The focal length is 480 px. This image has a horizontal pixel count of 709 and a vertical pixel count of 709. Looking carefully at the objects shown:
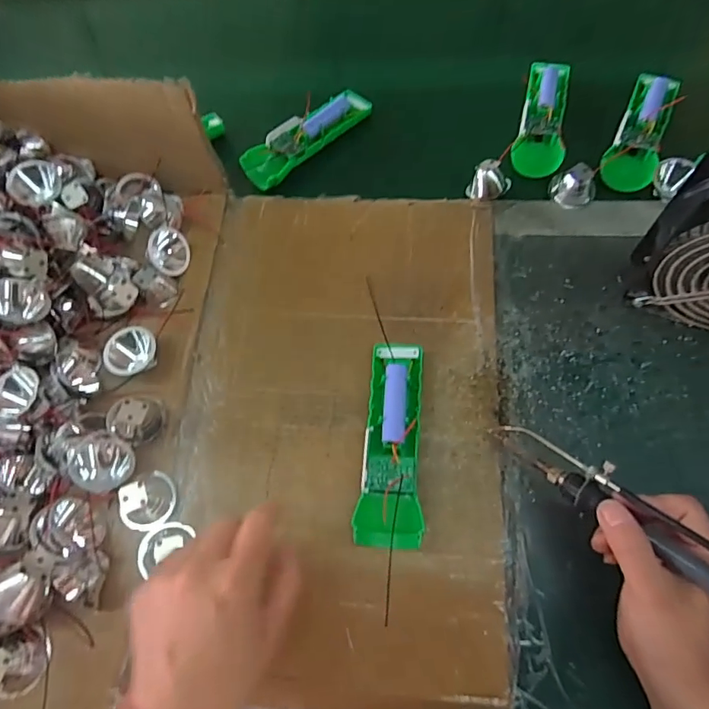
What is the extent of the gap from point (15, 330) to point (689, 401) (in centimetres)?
54.9

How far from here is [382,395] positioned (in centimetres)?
38.9

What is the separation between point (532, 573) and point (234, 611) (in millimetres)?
223

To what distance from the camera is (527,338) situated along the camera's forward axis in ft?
1.384

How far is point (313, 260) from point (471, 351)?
0.569 feet

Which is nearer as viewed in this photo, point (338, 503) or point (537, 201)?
point (338, 503)

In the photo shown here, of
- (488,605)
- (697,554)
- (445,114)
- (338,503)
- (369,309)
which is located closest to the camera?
(697,554)

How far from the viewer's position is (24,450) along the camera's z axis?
38.1cm

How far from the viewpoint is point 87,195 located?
0.431 metres

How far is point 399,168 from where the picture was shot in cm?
81.4

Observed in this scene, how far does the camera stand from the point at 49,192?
1.416 feet

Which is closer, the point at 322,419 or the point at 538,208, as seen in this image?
the point at 322,419

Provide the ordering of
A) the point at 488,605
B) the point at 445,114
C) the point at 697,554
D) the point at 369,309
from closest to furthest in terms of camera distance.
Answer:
the point at 697,554 < the point at 488,605 < the point at 369,309 < the point at 445,114

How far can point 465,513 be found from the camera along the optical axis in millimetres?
371

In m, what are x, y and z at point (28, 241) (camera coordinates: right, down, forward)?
(-0.272, -0.094, 0.401)

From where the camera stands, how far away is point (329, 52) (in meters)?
0.779

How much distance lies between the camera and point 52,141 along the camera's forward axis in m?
0.449

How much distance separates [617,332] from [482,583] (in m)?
0.235

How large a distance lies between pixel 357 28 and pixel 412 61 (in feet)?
0.327

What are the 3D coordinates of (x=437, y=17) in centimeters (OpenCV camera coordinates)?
(11.9, -48.6, 69.6)

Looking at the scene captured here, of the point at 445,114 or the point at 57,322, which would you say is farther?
the point at 445,114

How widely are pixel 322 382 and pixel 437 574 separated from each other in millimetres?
180

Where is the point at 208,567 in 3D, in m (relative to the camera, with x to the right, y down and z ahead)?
(-0.078, 0.114, 0.258)
